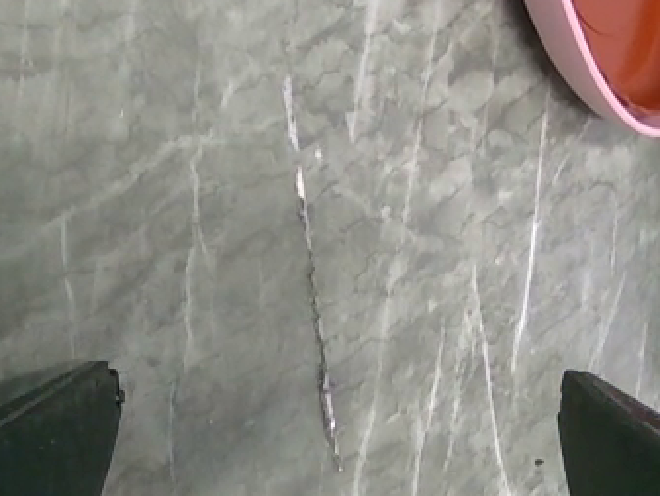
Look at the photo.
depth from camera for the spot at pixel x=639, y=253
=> About 36.7 cm.
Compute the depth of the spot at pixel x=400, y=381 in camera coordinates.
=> About 23.2 cm.
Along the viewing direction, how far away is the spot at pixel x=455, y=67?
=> About 25.0 cm.
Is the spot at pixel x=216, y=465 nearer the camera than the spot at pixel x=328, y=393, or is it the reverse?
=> The spot at pixel x=216, y=465.
